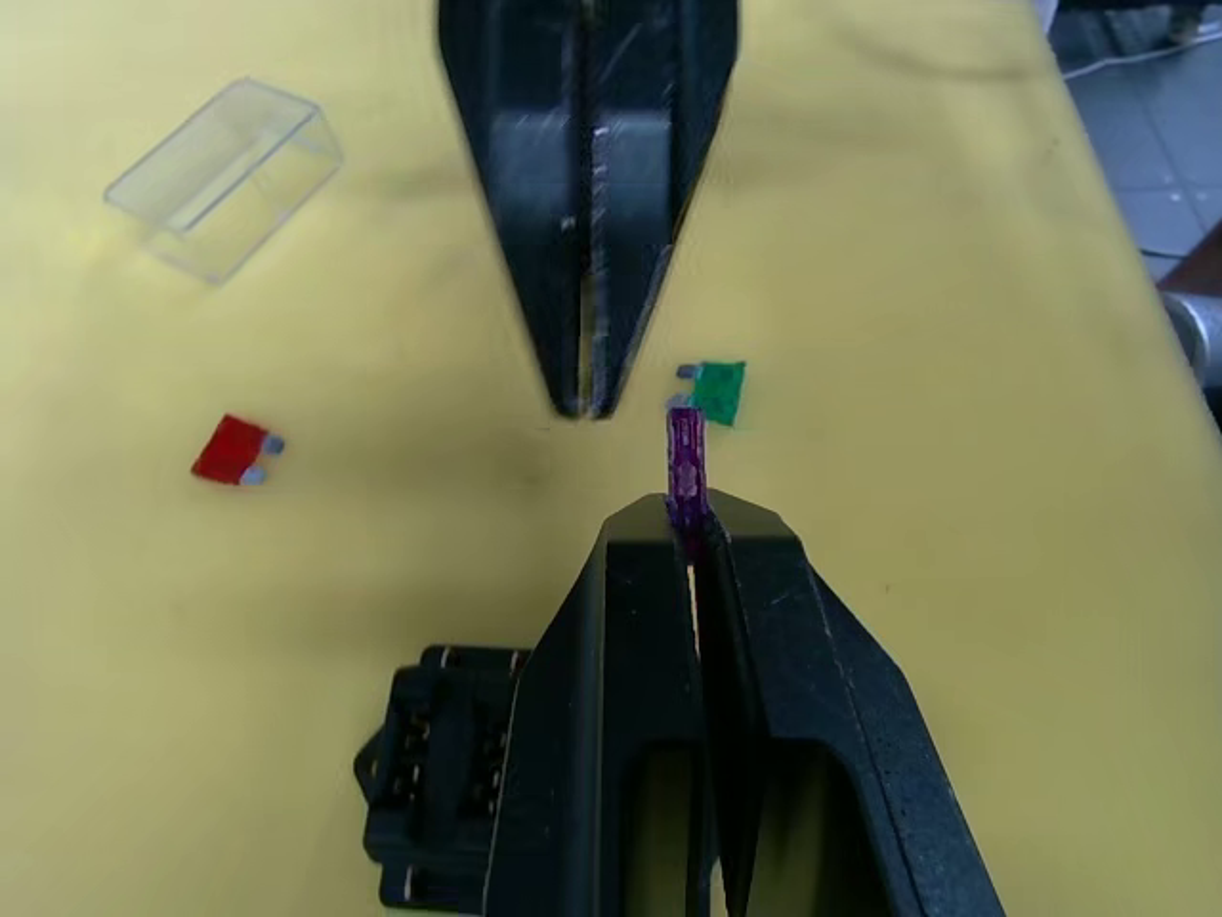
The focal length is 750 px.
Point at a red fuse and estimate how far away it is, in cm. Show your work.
Location: (239, 449)
Opposite edges: (210, 439), (266, 472)
Span in the image = sqrt((266 - 210)**2 + (472 - 439)**2) = 65 px
Physical span ~ 1.9 cm
Depth = focal length * physical span / span in the image = 750 * 1.9 / 65 = 21.9 cm
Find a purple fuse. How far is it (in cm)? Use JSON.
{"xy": [686, 461], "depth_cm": 8.6}
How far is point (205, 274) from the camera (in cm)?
24.2
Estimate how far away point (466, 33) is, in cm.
7.9
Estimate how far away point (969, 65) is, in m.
0.258
